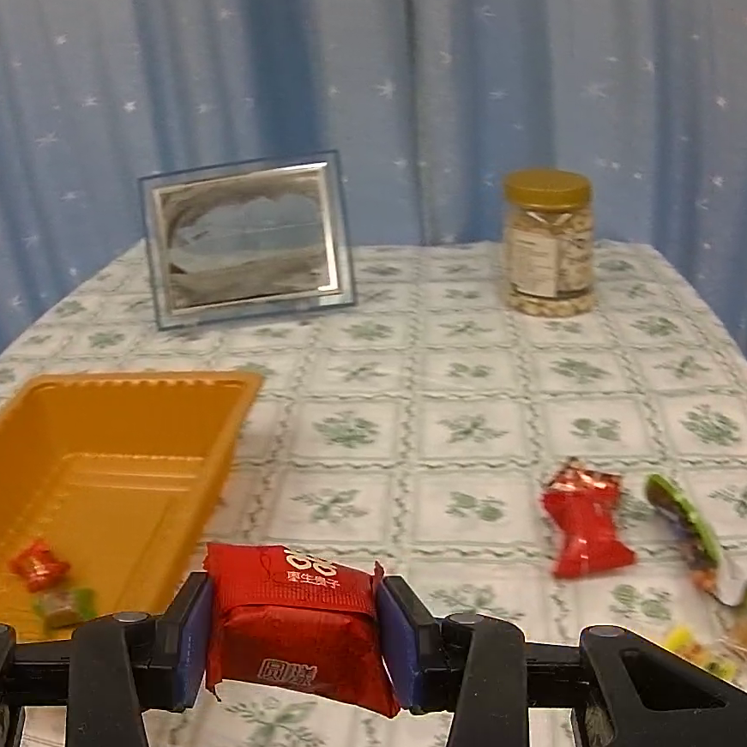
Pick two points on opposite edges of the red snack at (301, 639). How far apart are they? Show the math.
True size: about 2.9 cm
Opposite edges: (294, 689), (313, 558)
Size in pixels = sqrt((313 - 294)^2 + (689 - 558)^2) = 132 px
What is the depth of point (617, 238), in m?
0.800
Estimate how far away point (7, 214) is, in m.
0.976
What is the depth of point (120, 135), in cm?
87.4
